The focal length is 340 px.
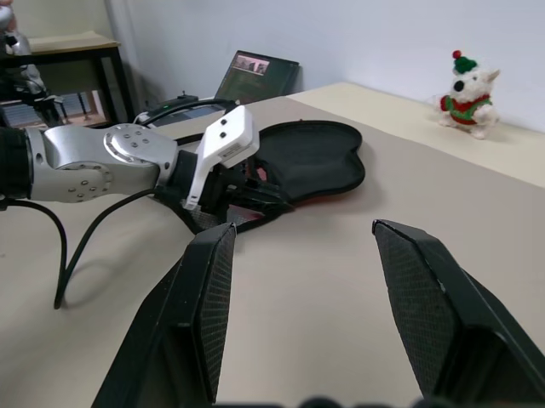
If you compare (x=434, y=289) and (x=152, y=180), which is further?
(x=152, y=180)

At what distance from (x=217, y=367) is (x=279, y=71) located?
104.4cm

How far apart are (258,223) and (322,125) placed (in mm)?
293

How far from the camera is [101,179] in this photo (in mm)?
292

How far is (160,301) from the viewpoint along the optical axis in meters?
0.066

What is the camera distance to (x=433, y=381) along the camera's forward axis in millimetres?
68

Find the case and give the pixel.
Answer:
(310, 157)

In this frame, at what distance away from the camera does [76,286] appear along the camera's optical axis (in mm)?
309

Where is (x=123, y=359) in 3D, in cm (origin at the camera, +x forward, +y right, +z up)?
(5.8, -2.5, -2.8)

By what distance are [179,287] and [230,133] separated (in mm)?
246

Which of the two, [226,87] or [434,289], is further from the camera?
[226,87]

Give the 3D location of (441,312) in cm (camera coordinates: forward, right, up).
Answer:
(6.5, 3.4, -2.2)

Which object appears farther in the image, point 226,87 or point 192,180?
point 226,87

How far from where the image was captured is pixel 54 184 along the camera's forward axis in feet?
0.886

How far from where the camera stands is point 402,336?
86 mm

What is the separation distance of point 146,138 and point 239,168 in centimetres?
9.5

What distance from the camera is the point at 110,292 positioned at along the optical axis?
0.991 feet

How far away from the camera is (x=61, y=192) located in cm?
27.7
